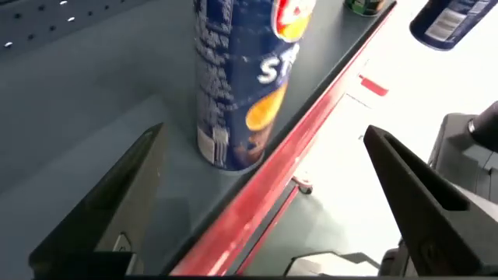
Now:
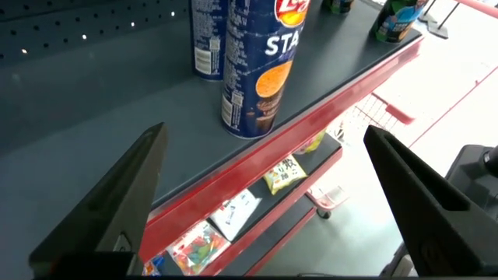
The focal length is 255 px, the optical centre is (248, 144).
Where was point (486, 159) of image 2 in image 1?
[471, 129]
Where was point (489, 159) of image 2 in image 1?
[474, 128]
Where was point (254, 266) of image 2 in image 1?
[247, 257]
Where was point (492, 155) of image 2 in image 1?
[476, 123]
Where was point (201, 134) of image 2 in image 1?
[180, 181]
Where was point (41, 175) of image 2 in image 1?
out of view
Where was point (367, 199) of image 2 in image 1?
[344, 166]
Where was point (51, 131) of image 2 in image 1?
out of view
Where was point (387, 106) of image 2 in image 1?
[363, 79]
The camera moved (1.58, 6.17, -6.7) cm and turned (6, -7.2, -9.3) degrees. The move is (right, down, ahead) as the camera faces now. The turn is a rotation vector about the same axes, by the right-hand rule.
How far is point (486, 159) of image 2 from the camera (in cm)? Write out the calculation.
Match in image 1: (471, 129)
Lens distortion: small
Without the rotation = (471, 129) rotated by (-6, 7.2, 9.3) degrees = (534, 200)
Parallax in x = 534 - 486 = 48 px
Pixels from centre = 534 - 248 = 286 px
Depth = (focal length * move right - pixels from centre * move ahead) / parallax = (255 * 1.58 - 286 * (-6.7)) / 48 = (402.9 - (-1916.2)) / 48 = 2319.1 / 48 = 48.3 cm
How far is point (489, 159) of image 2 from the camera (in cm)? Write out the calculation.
Match in image 1: (474, 128)
Lens distortion: small
Without the rotation = (474, 128) rotated by (-6, 7.2, 9.3) degrees = (538, 199)
Parallax in x = 538 - 489 = 49 px
Pixels from centre = 538 - 248 = 290 px
Depth = (focal length * move right - pixels from centre * move ahead) / parallax = (255 * 1.58 - 290 * (-6.7)) / 49 = (402.9 - (-1943)) / 49 = 2345.9 / 49 = 47.9 cm
